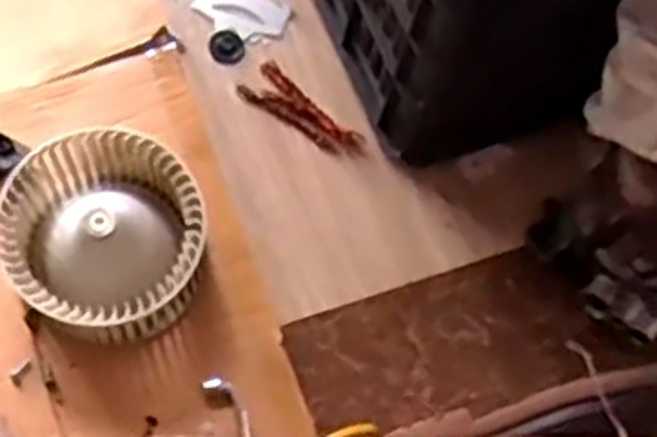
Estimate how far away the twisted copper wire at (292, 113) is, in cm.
87.1
